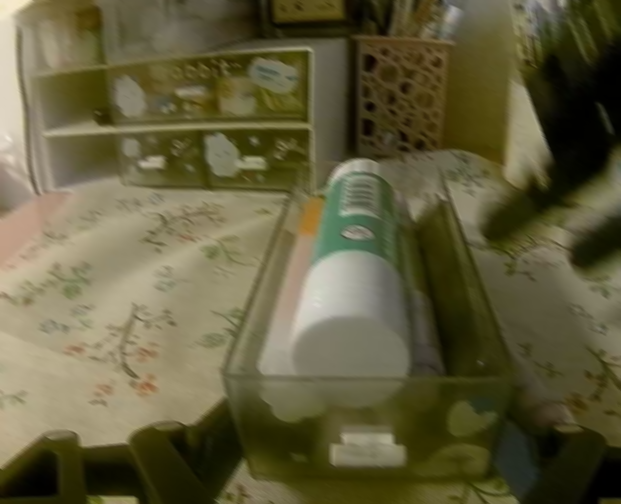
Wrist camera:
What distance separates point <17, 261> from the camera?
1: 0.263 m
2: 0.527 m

1: 0.263 m

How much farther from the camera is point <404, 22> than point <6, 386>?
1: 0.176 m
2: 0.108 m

1: 0.176 m

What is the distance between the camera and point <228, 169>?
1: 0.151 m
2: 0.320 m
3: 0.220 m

2: 0.320 m

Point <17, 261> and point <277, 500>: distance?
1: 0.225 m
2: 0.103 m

1: 0.225 m

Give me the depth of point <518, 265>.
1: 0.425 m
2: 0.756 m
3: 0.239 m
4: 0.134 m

3: 0.239 m

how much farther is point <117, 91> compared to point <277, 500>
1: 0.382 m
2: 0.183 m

2: 0.183 m

